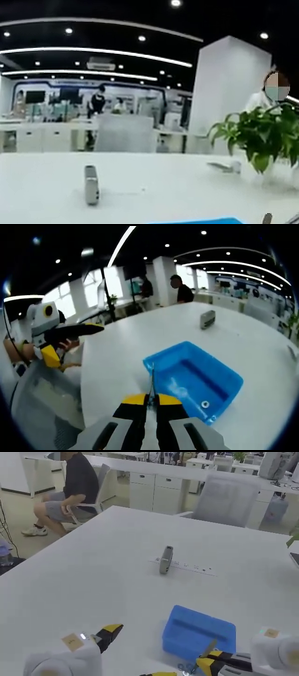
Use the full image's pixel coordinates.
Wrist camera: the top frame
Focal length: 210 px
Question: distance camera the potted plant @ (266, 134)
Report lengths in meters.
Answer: 0.604 meters.

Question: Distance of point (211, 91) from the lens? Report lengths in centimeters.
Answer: 321.1 centimeters.

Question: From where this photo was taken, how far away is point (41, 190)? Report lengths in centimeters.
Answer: 51.6 centimeters.

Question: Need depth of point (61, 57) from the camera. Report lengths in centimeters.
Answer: 512.2 centimeters.

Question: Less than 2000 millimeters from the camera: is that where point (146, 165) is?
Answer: Yep.

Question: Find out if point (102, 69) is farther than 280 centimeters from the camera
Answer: Yep.

